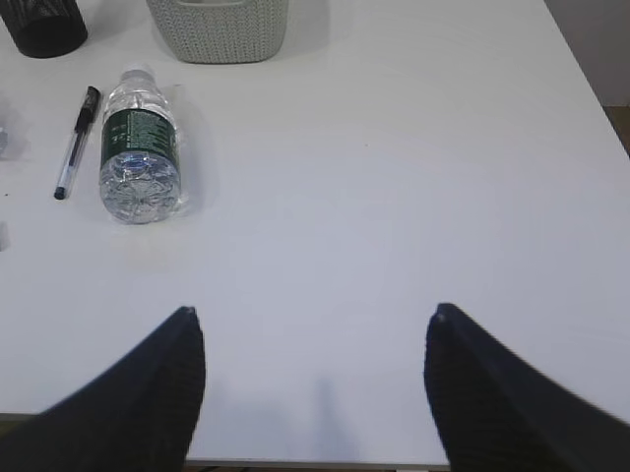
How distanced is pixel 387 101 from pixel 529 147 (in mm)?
147

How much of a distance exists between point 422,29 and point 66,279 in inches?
18.64

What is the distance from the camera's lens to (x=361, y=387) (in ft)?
1.072

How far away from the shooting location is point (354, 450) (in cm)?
30.3

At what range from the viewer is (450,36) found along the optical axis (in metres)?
0.579

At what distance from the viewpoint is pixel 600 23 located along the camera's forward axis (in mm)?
1275

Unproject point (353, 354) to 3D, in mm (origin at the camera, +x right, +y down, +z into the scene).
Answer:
(26, 97, 341)

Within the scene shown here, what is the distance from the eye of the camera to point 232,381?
33.0 cm

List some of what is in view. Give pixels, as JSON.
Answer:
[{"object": "water bottle", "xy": [140, 159]}]

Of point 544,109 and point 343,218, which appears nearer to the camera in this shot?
point 343,218

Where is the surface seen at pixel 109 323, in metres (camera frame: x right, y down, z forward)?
(-0.152, 0.077, 0.356)

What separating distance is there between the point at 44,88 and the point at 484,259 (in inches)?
18.83

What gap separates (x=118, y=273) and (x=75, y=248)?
0.155 feet

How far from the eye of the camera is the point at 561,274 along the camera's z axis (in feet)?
1.243

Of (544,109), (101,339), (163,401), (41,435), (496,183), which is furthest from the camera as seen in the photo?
(544,109)

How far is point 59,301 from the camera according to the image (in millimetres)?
367

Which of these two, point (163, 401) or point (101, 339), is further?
point (101, 339)

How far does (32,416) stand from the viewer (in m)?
0.318
